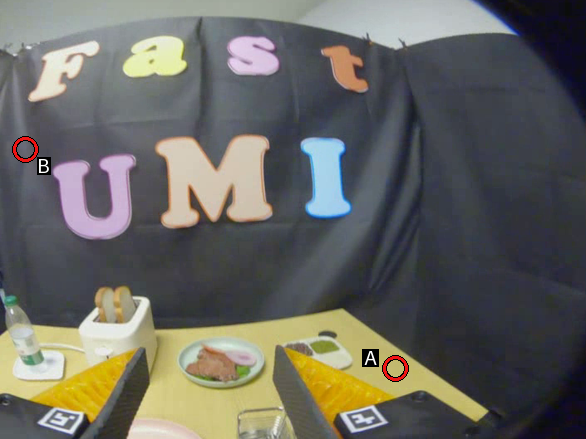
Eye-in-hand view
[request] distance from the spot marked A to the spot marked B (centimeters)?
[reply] 136.0 cm
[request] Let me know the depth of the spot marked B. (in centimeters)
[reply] 55.6 cm
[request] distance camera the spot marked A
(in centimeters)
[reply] 55.5 cm
